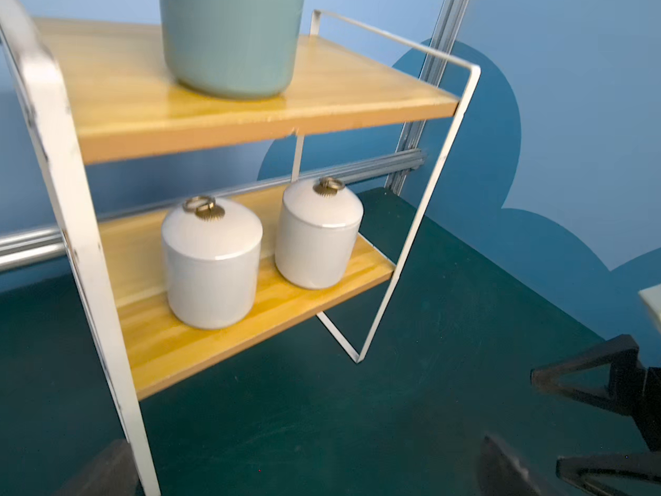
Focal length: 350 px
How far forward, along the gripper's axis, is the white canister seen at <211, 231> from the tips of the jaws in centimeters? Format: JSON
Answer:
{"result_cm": 16.0}
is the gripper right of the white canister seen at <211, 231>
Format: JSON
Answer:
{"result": true}
